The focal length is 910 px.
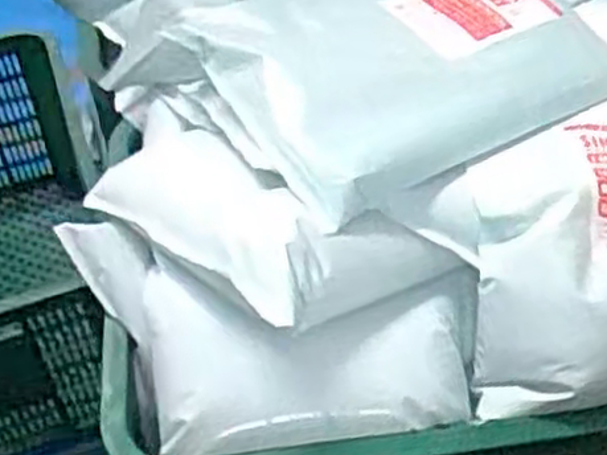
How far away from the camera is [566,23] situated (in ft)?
2.408

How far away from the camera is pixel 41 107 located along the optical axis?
1.397m

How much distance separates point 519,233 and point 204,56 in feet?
0.888

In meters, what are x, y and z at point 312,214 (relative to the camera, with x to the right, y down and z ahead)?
(0.007, -0.009, 0.600)

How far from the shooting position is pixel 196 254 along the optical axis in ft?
1.984

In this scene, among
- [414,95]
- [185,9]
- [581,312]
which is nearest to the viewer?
[581,312]

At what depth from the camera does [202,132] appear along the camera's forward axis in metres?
0.706

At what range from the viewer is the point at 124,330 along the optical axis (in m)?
0.650

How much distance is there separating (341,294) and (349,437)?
0.308ft

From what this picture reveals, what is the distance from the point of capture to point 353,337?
612 millimetres

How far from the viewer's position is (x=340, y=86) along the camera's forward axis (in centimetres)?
66.1

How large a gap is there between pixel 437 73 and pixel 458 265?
0.146 meters

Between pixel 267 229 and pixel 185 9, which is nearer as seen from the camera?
pixel 267 229

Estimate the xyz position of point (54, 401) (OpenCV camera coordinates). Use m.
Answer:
(-0.309, 0.217, 1.186)

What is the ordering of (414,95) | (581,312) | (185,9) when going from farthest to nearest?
(185,9), (414,95), (581,312)

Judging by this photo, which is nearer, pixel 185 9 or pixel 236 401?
pixel 236 401

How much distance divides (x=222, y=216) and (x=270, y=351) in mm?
95

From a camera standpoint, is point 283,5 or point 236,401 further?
point 283,5

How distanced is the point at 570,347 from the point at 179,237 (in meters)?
0.270

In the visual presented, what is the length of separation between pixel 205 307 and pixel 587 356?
0.260 m

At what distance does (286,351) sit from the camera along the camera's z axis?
60.5 cm

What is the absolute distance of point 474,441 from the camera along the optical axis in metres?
0.586

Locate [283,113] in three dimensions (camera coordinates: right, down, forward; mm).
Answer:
(-13, -83, 651)
